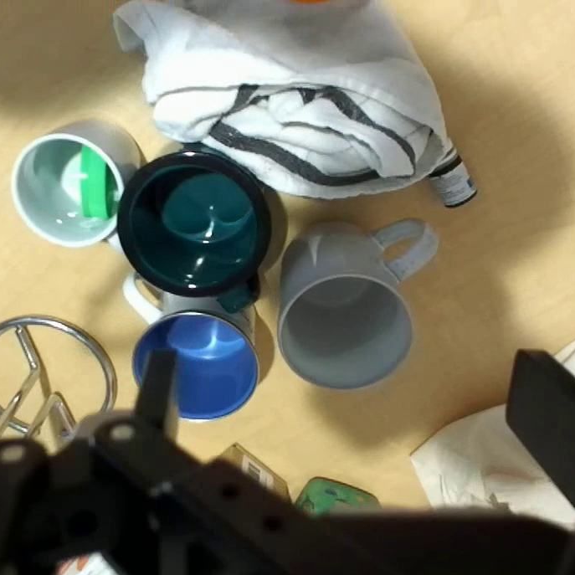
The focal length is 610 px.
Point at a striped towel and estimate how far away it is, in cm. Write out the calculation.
Location: (289, 100)
Edge pixels: (147, 103), (440, 103)
Size in the image = 440 - 147 = 293 px
Physical size ≈ 18.7 cm
Distance from the camera = focal length × physical size / size in the image = 610 × 18.7 / 293 = 38.9 cm
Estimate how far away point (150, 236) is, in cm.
43.7
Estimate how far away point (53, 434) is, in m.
0.59
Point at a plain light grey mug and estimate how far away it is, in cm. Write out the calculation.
Location: (345, 322)
Edge pixels: (324, 388), (365, 231)
Size in the image = √((365 - 324)² + (388 - 231)²) = 162 px
Physical size ≈ 12.3 cm
Distance from the camera = focal length × physical size / size in the image = 610 × 12.3 / 162 = 46.3 cm
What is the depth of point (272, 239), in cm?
50.9
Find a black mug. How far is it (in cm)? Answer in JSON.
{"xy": [193, 222], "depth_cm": 47.9}
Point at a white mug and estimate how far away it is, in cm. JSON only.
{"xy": [51, 189], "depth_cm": 45.8}
